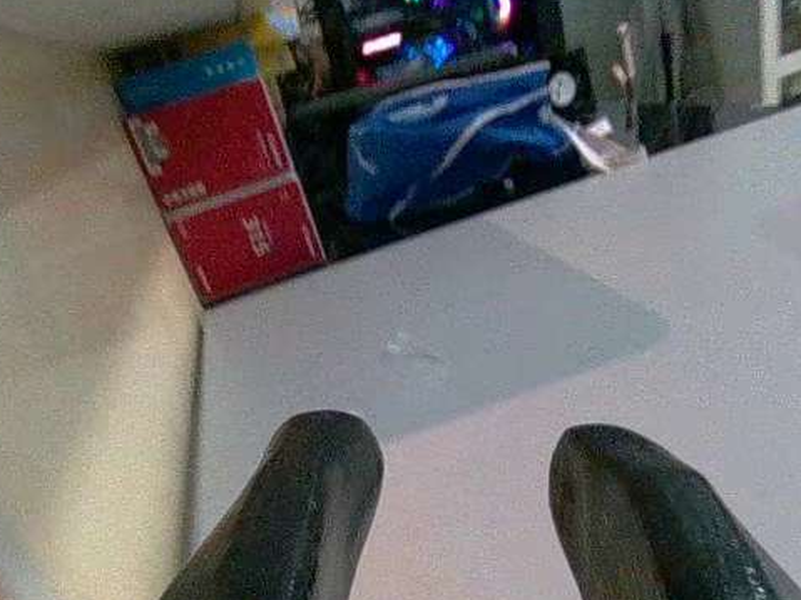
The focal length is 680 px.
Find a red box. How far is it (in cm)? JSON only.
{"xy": [241, 239], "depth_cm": 72.3}
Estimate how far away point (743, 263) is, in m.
0.467
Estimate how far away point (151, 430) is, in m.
0.400
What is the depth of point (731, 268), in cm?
46.5
